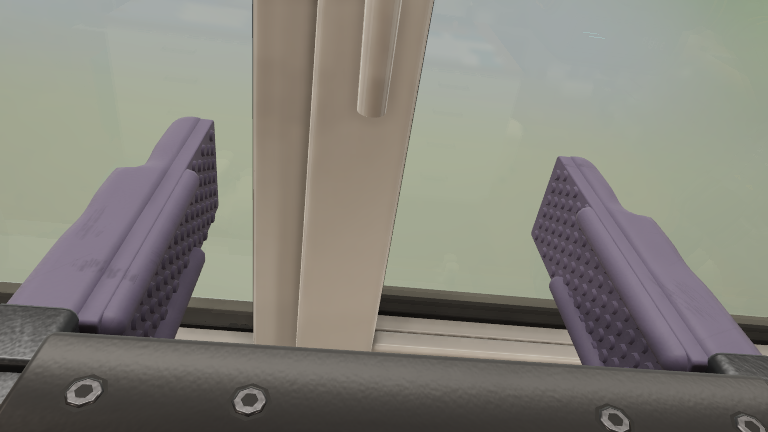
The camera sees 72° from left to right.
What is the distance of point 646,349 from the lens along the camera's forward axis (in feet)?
0.33

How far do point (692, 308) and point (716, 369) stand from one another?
0.56 inches

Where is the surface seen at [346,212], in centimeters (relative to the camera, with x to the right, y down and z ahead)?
(-2.5, -0.2, 35.6)

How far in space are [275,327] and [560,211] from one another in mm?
345

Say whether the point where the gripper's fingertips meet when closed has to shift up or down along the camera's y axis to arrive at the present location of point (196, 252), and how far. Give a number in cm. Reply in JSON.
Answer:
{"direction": "down", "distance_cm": 1.9}

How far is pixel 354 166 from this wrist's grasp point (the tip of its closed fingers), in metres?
0.19

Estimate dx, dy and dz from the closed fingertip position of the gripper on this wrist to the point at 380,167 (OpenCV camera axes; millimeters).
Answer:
(-2, -21, 185)

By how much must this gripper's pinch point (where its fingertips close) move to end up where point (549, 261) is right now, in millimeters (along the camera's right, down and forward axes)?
(46, 23, -4)

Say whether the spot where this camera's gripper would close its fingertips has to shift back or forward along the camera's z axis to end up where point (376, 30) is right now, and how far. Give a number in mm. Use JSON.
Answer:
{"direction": "forward", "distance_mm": 89}

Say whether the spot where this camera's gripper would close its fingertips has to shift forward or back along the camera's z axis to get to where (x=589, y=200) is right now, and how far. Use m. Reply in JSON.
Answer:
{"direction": "back", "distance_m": 0.023}

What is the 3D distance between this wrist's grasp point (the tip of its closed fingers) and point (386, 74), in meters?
0.12

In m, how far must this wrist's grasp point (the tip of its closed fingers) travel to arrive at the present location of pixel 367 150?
0.18

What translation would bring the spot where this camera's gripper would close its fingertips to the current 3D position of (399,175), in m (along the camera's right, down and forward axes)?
(0.010, -0.016, 0.189)

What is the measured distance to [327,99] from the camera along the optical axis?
311mm

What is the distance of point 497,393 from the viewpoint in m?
0.07

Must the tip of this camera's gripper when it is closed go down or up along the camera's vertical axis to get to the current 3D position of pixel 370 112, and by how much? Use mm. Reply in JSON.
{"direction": "up", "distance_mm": 42}

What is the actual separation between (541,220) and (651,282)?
0.175 feet

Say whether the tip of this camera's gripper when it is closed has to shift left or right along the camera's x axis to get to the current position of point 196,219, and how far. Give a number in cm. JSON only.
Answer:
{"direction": "left", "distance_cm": 4.7}

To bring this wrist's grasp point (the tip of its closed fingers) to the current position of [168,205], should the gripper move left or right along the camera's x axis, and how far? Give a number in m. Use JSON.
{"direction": "left", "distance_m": 0.044}

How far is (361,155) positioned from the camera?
333mm
